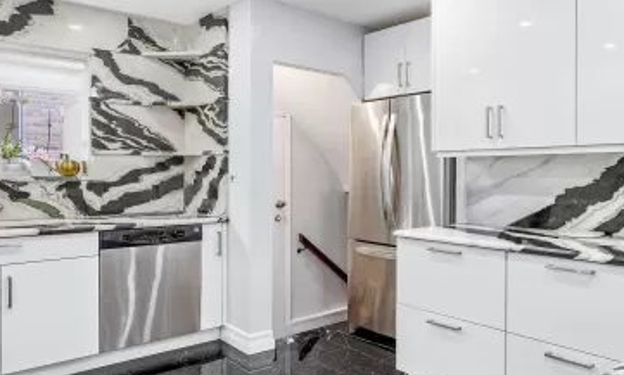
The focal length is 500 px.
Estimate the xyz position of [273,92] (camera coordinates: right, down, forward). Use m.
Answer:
(-0.26, -0.68, 3.54)

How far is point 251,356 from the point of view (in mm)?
3276

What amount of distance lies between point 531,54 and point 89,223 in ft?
8.95

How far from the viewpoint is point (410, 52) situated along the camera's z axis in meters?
3.51

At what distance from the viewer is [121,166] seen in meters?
3.78

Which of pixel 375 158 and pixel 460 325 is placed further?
pixel 375 158

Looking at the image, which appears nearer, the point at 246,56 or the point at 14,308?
the point at 14,308

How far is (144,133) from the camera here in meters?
3.85

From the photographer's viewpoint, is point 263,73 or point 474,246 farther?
point 263,73

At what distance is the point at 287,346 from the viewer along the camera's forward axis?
3462mm

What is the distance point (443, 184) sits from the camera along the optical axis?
3111mm

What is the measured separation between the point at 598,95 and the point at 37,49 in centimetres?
340

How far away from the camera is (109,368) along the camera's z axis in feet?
10.2

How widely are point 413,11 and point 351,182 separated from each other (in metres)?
1.31

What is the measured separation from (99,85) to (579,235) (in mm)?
3247

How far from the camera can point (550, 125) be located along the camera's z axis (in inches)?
92.4

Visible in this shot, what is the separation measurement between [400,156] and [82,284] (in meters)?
2.12

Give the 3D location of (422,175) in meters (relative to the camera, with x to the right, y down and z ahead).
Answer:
(0.73, -0.08, 3.21)

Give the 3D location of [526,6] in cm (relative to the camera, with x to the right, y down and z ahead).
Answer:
(107, -91, 243)

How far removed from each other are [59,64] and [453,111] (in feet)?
8.96

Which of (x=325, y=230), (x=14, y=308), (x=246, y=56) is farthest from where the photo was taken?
(x=325, y=230)

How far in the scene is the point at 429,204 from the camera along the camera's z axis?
3177mm

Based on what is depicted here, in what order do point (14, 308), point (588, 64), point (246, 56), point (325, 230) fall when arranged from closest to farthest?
point (588, 64) < point (14, 308) < point (246, 56) < point (325, 230)
